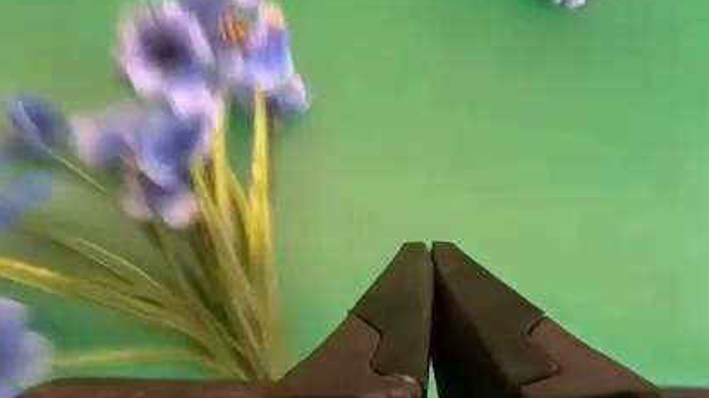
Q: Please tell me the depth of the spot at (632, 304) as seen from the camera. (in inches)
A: Looks like 10.4 in.
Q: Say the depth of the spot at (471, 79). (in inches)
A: Around 10.0 in.
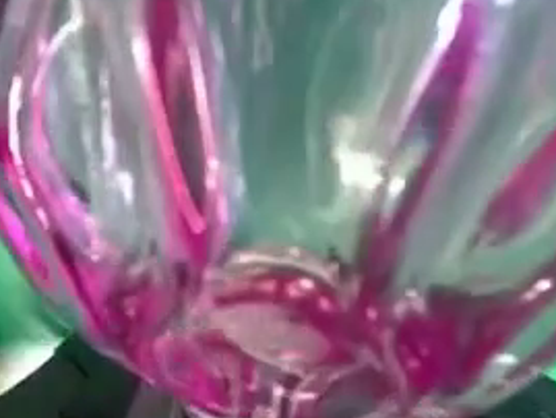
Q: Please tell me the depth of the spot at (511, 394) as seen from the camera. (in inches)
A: Looks like 2.8 in.
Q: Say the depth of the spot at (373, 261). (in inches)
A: Around 2.5 in.
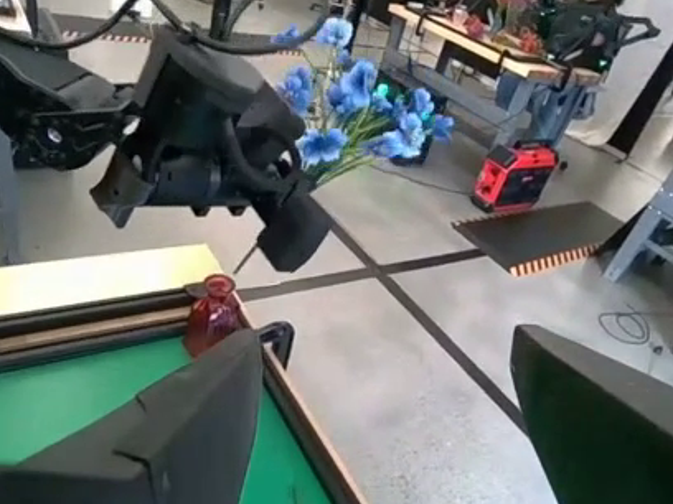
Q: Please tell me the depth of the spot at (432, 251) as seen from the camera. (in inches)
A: Looks like 107.0 in.
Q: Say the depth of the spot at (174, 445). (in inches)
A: Around 2.5 in.
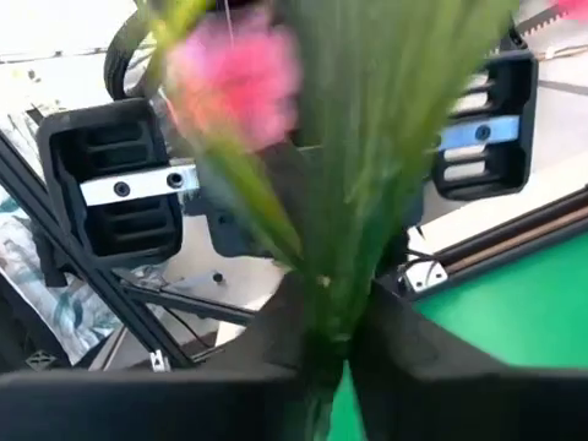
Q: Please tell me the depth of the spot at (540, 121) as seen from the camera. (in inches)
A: Looks like 100.7 in.
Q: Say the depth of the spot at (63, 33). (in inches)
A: Around 153.0 in.
